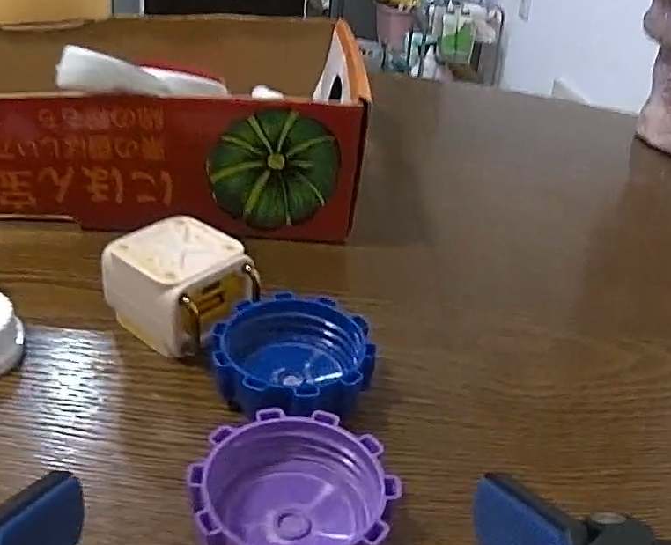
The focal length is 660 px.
(1) So is the spot at [109, 299] further from the camera than 5.4 inches, would you say? Write 1 for yes and 0 for no.
Solution: 1
(2) How far off is the white plug adapter at [175, 276] from whoever took this picture?
Solution: Estimated at 8.5 inches.
(3) What's the z-distance of the spot at [633, 433] from the camera?
Solution: The camera is 8.6 inches from the spot at [633, 433].
(4) Estimate how far from the lens the spot at [556, 228] is.
Solution: I'd say 14.1 inches.
